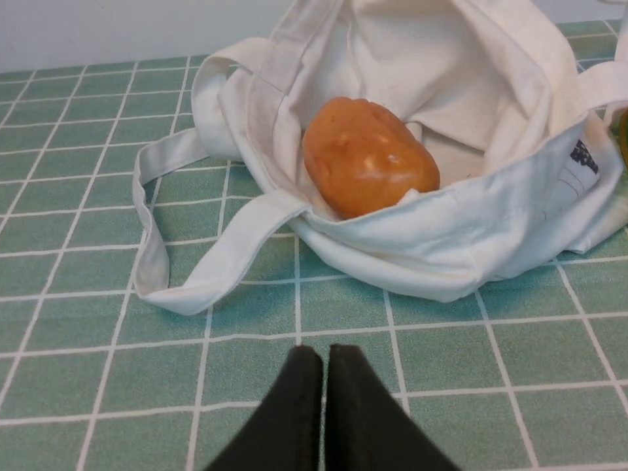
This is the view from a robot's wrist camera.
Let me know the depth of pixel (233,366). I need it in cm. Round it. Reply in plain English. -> Along the camera's viewing axis, pixel (233,366) is 28 centimeters out.
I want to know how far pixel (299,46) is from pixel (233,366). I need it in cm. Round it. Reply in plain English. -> The vector from pixel (299,46) to pixel (233,366) has a length of 20 centimeters.
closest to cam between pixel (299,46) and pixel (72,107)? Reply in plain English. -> Of pixel (299,46) and pixel (72,107), the lower depth value goes to pixel (299,46).
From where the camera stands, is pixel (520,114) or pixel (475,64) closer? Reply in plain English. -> Of pixel (475,64) and pixel (520,114), the one nearer the lens is pixel (520,114).
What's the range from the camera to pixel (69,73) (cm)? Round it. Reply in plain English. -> The camera's distance to pixel (69,73) comes out to 53 centimeters.
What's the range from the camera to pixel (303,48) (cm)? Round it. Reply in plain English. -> The camera is separated from pixel (303,48) by 37 centimeters.
